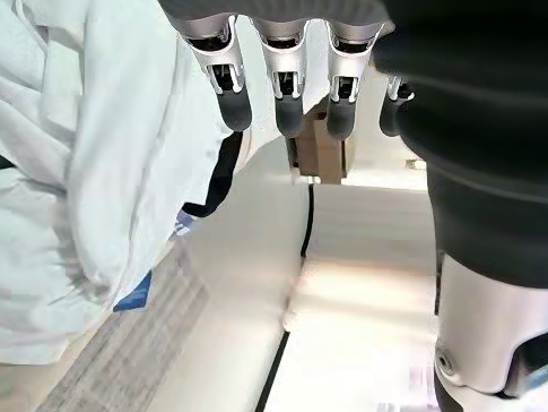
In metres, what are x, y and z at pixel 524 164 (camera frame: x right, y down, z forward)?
(0.034, -0.006, 0.045)

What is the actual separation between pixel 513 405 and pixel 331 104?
0.142 meters

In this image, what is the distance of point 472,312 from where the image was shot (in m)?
0.063

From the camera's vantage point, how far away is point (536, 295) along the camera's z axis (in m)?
0.055

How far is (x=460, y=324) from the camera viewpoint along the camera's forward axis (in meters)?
0.066

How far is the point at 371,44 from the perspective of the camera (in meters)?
0.123

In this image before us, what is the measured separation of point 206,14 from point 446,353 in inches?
3.93

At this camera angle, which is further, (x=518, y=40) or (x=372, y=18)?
(x=372, y=18)

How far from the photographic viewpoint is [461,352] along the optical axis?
0.225 ft

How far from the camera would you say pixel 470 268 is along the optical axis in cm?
5.9

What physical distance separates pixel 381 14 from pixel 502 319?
0.065 m

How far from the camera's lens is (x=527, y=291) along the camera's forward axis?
0.055m

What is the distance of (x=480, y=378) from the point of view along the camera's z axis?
2.68 inches

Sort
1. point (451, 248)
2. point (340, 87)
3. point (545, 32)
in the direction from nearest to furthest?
point (545, 32)
point (451, 248)
point (340, 87)

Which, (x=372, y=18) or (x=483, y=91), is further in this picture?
(x=372, y=18)

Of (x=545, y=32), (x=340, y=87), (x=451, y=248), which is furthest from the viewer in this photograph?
(x=340, y=87)

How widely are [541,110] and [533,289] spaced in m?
0.031

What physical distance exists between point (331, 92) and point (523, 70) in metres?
0.132

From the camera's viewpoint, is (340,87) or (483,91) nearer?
(483,91)

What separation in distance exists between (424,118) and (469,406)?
0.064 metres

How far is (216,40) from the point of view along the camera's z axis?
0.127m

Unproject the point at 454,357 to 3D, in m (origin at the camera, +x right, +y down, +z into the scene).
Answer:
(0.038, 0.032, 0.071)

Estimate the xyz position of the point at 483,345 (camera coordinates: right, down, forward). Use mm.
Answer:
(41, 27, 64)
